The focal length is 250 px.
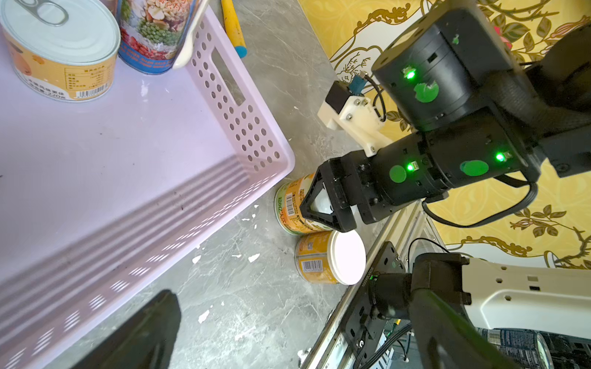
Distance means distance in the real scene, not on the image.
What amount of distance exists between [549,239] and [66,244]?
0.789 m

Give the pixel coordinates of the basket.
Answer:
[242, 104]

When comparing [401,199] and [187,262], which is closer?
[401,199]

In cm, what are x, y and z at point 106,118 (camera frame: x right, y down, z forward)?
(-19.4, -6.4, 24.5)

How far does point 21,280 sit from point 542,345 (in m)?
0.863

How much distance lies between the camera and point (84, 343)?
203 millimetres

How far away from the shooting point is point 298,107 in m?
0.446

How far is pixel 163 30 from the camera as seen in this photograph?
0.230 metres

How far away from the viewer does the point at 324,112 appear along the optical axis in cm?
28.8

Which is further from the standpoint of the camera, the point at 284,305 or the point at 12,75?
the point at 284,305

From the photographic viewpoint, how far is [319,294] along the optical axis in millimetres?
369

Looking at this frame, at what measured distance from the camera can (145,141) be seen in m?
0.264

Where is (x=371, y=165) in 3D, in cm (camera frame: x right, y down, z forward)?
(7.4, -1.8, 24.2)

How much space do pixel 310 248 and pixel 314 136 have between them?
0.662 feet

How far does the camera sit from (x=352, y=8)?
1.811ft

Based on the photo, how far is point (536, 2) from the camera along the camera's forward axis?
39.2cm

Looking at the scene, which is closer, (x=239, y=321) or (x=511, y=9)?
(x=239, y=321)

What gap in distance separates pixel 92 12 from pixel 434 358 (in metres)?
0.321
